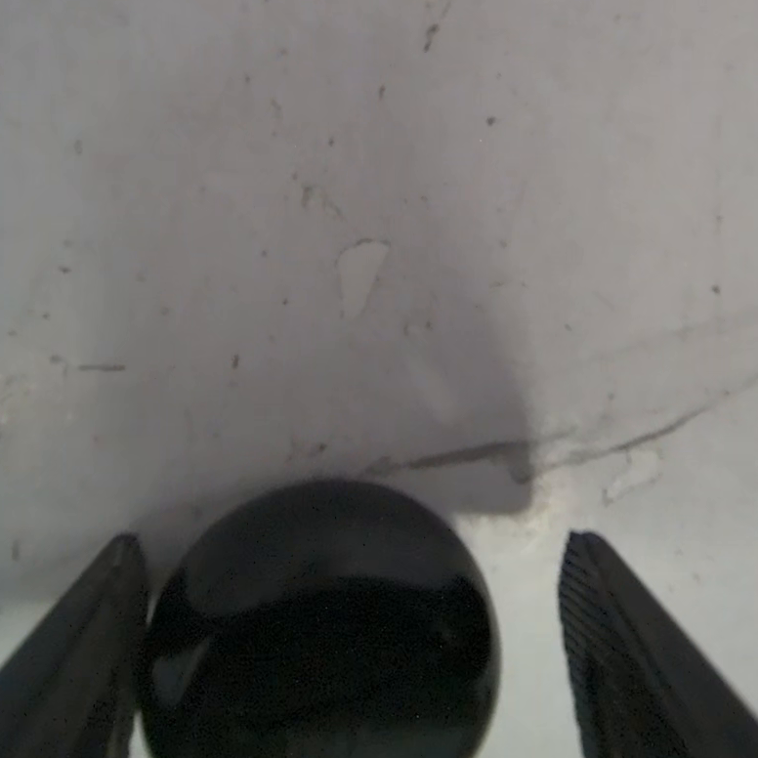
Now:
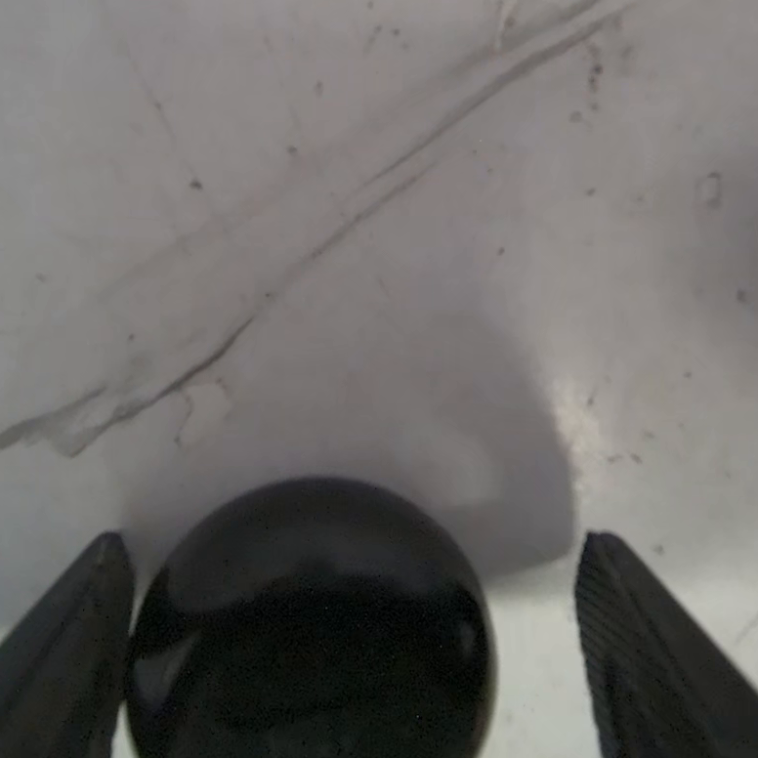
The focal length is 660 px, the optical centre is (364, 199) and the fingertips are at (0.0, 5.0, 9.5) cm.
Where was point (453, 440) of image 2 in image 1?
out of view
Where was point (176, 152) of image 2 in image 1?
[713, 259]
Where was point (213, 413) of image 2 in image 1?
[641, 476]
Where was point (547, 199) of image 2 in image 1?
out of view
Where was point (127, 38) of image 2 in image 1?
[721, 158]
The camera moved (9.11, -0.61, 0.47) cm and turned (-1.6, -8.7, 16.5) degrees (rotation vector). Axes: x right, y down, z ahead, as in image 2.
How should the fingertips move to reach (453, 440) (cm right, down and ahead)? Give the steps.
In image 1: out of view, so can't triangulate
Depth by eye ≈ 9.8 cm
Right of the camera ≈ 1.3 cm
Down from the camera ≈ 3.3 cm
From the fingertips = (right, down, depth) - fingertips = (1.3, 3.3, 9.8) - (0.0, 5.0, 9.5) = (1.3, -1.7, 0.3) cm
Would closing now pinch that exact spot? maybe
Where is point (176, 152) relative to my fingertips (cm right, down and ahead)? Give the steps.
In image 1: (713, 259)
Lens distortion: small
With the camera's turn undone = (713, 259) rotated by (1.6, 8.7, -16.5) degrees = (853, 119)
Shift in x = 853 - 176 = 677 px
Pixels from centre = 853 - 364 = 489 px
Depth = (focal length * move right - pixels from centre * move ahead) / shift = (660 * 9.11 - 489 * 0.47) / 677 = (6012.6 - 229.83) / 677 = 5782.77 / 677 = 8.5 cm
Right of the camera = (x - centre x) * depth / focal length = (176 - 364) * 8.5 / 660 = -2.4 cm
Down from the camera = (y - centre y) * depth / focal length = (152 - 199) * 8.5 / 660 = -0.6 cm
From the fingertips = (right, down, depth) - fingertips = (-2.4, -0.6, 8.5) - (0.0, 5.0, 9.5) = (-2.4, -5.6, -1.0) cm
Would closing now pinch that exact spot? no
